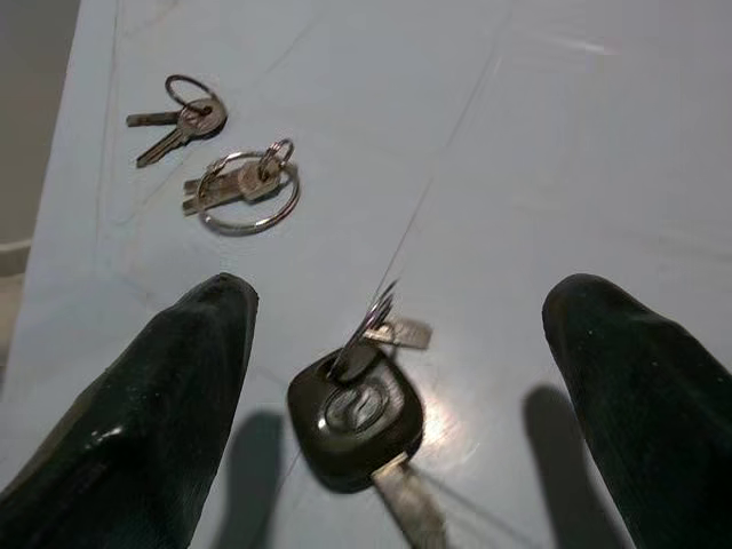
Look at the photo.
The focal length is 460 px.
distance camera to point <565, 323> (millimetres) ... 92
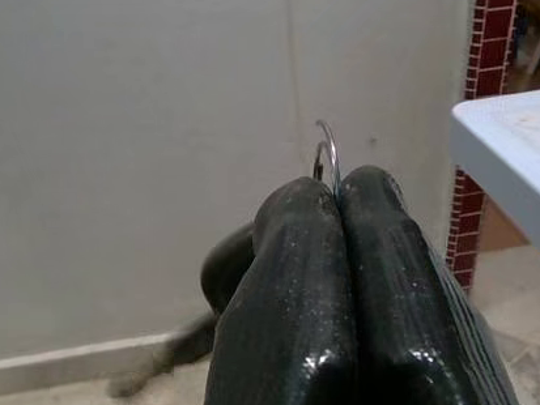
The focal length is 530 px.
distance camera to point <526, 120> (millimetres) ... 435
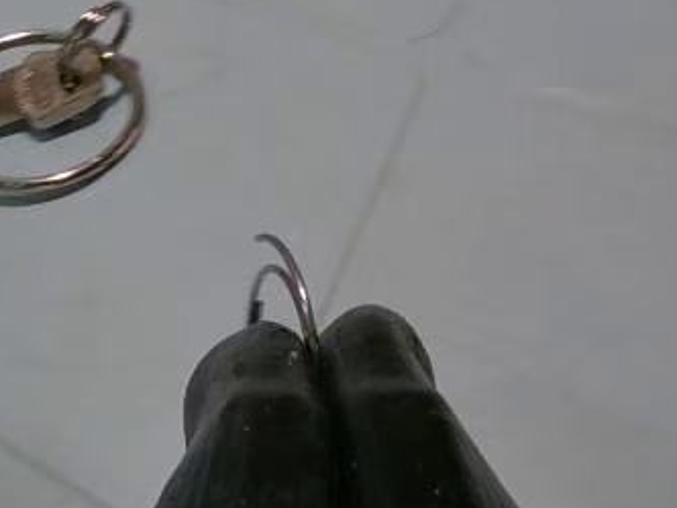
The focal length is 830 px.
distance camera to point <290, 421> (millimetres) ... 70
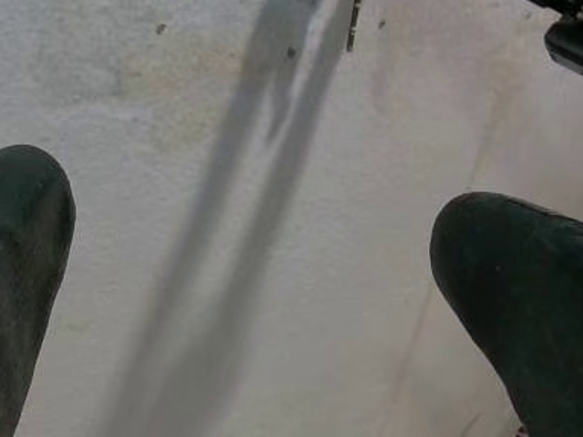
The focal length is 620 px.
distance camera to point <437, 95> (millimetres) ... 354
